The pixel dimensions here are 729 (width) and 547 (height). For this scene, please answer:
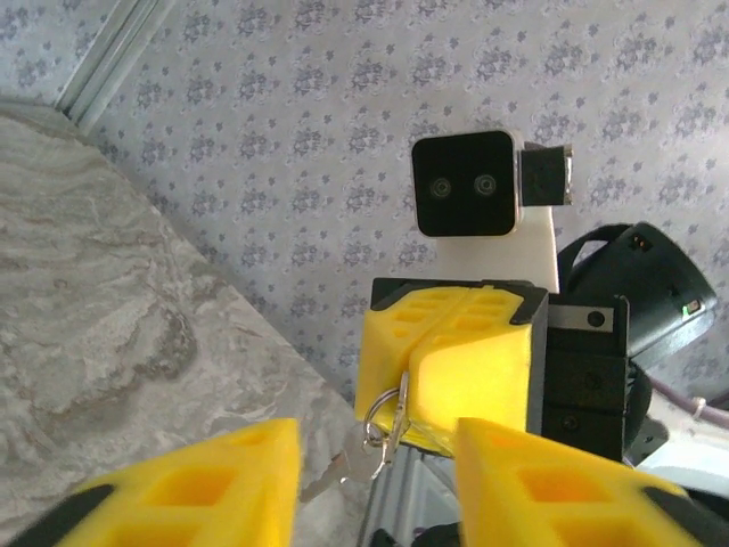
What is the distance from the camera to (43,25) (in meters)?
0.574

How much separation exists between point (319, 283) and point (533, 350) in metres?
0.619

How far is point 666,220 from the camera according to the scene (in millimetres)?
613

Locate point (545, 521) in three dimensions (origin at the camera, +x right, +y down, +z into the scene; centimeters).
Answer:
(2.2, 3.1, 5.5)

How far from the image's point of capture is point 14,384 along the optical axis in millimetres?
364

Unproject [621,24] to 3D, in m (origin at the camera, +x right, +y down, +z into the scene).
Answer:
(0.321, -0.319, 0.565)

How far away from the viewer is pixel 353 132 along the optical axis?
657mm

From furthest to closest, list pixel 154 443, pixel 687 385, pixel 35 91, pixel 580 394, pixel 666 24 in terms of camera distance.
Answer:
pixel 687 385, pixel 35 91, pixel 666 24, pixel 154 443, pixel 580 394

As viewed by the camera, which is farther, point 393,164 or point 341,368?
point 341,368

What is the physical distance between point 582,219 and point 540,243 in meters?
0.513

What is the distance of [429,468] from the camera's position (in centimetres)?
75.0

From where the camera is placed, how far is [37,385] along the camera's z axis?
0.376 metres

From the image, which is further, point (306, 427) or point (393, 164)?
point (393, 164)

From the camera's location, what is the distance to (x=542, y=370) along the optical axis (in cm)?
13.8

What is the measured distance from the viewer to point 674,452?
0.302m

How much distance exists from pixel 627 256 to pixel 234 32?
63.9 centimetres

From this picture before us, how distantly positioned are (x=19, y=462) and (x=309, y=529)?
0.932 feet

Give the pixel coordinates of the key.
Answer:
(343, 467)
